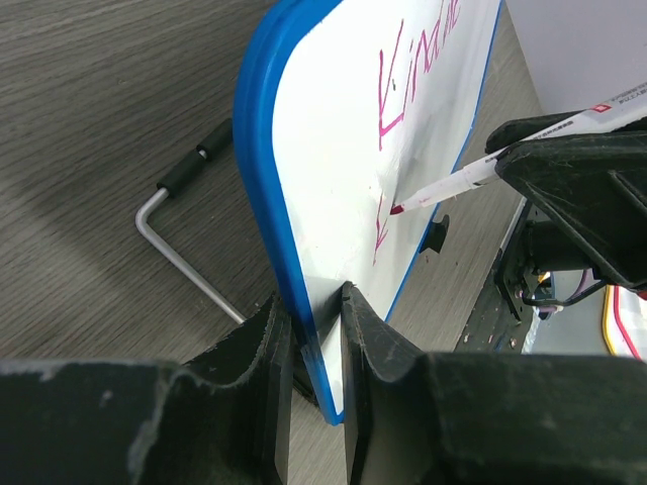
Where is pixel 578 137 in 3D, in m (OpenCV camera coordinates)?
(0.088, -0.037, 0.135)

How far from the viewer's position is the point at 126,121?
17.9cm

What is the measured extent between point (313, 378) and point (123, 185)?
118 mm

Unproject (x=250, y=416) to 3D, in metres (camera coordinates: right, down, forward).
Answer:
(-0.013, 0.029, 0.068)

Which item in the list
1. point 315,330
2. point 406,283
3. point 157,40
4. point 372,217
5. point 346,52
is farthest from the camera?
point 406,283

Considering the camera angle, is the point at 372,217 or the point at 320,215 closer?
the point at 320,215

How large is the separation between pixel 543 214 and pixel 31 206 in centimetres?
52.3

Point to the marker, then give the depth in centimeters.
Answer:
(455, 182), 15.7 centimeters

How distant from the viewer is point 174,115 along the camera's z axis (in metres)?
0.195

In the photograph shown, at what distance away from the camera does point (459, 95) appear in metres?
0.251

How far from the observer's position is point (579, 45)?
1.856ft

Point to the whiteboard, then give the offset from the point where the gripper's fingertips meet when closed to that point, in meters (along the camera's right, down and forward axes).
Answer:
(344, 151), offset (0.009, -0.043, -0.043)

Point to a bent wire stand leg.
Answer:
(183, 264)

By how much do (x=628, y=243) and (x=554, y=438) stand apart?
16.3 centimetres

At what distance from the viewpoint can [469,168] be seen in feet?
0.502

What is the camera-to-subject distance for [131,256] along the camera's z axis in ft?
0.574

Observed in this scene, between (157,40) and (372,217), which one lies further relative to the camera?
(157,40)

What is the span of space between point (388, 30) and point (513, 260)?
39.4 cm

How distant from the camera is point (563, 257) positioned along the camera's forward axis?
444 millimetres

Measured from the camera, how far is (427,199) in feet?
0.549
